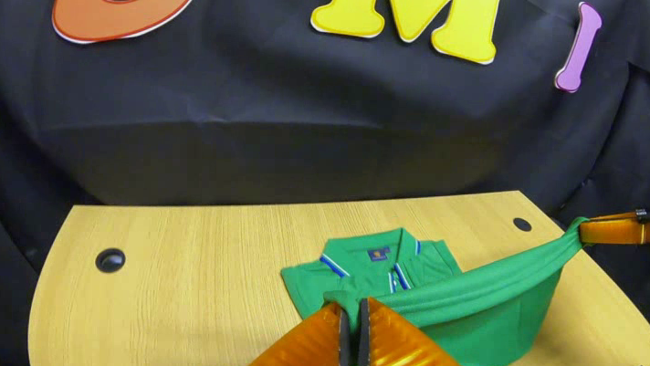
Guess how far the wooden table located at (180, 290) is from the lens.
around 34.9 centimeters
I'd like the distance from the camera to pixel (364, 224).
around 51.3 centimeters
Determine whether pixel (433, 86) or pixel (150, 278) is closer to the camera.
pixel (150, 278)
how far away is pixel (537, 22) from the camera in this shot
around 38.7 centimeters
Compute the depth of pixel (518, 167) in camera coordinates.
around 61.6 centimeters
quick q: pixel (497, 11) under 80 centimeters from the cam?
yes
